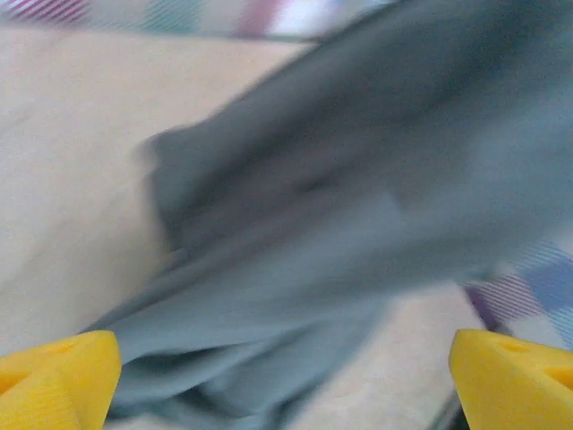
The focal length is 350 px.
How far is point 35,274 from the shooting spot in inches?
12.84

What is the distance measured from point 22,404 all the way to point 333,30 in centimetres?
86.5

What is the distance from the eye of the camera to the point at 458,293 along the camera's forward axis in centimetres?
66.8

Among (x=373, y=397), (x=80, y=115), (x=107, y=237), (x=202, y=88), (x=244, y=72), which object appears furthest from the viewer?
(x=244, y=72)

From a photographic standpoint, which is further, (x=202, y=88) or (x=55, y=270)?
(x=202, y=88)

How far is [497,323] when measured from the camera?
717 mm

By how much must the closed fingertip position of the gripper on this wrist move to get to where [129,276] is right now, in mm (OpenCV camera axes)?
(-161, 28, 277)

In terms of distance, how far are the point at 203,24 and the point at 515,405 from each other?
66.7 cm

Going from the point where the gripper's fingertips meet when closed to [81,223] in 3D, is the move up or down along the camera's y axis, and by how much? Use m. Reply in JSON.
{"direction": "up", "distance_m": 0.028}

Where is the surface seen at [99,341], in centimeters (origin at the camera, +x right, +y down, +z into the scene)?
(-4.4, 3.0, 8.4)

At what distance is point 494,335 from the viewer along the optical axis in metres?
0.084

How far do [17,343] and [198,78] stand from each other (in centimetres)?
42.2

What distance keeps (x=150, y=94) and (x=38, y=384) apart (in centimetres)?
48.8

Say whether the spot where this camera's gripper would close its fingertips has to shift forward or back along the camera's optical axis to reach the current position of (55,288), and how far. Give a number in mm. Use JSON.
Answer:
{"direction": "forward", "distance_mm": 238}

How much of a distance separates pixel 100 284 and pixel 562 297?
0.744m

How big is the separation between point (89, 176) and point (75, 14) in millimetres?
248

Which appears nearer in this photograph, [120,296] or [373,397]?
[120,296]

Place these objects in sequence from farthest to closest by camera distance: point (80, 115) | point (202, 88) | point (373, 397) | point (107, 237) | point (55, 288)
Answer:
point (202, 88)
point (373, 397)
point (80, 115)
point (107, 237)
point (55, 288)

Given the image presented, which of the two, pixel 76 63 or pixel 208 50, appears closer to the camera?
pixel 76 63

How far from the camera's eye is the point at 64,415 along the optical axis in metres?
0.072

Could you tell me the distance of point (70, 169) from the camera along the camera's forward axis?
0.385 m

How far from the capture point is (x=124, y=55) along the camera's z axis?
49.3cm

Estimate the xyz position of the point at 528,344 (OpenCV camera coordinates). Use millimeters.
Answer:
(56, 29, 79)

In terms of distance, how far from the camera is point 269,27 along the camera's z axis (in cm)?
69.0

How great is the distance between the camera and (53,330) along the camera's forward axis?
0.315 metres

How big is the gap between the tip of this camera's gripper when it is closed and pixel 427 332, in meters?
0.559

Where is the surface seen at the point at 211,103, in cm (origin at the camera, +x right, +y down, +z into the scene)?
(-10.7, -17.4, 54.1)
